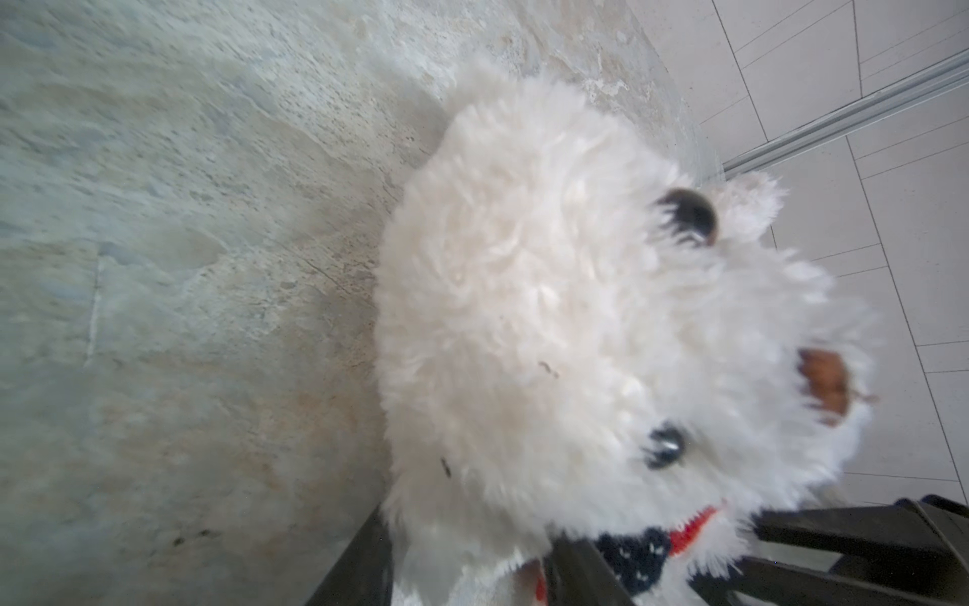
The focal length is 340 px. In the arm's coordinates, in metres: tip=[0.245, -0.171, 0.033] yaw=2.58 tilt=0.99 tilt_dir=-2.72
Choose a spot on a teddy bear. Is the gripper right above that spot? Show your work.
Teddy bear: pixel (624, 367)
Where the gripper would land: (464, 519)
Gap right in the image ≈ 0.008 m
Gap up in the image ≈ 0.034 m
Image right, in the arm's axes = (cos(yaw), sin(yaw)) = (cos(2.58), sin(2.58)) = (-0.846, 0.533)
Image up, in the arm's axes = (-sin(yaw), cos(yaw)) = (-0.533, -0.846)
Move = gap right × image right + gap up × image up = 0.008 × (-0.846, 0.533) + 0.034 × (-0.533, -0.846) = (-0.025, -0.025) m
New position = tip + move = (0.245, -0.171) + (-0.025, -0.025) = (0.220, -0.196) m
Distance to move = √((-0.025)² + (-0.025)²) = 0.035 m
Lined up (within 0.02 m)? 0.035 ≥ 0.02, so no
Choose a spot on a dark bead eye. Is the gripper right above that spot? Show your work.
Dark bead eye: pixel (694, 217)
Where the gripper would land: (464, 519)
Gap right in the image ≈ 0.022 m
Gap up in the image ≈ 0.067 m
Image right, in the arm's axes = (cos(yaw), sin(yaw)) = (cos(2.58), sin(2.58)) = (-0.846, 0.533)
Image up, in the arm's axes = (-sin(yaw), cos(yaw)) = (-0.533, -0.846)
Move = gap right × image right + gap up × image up = 0.022 × (-0.846, 0.533) + 0.067 × (-0.533, -0.846) = (-0.054, -0.045) m
New position = tip + move = (0.245, -0.171) + (-0.054, -0.045) = (0.191, -0.216) m
Distance to move = √((-0.054)² + (-0.045)²) = 0.070 m
Lined up (within 0.02 m)? 0.070 ≥ 0.02, so no
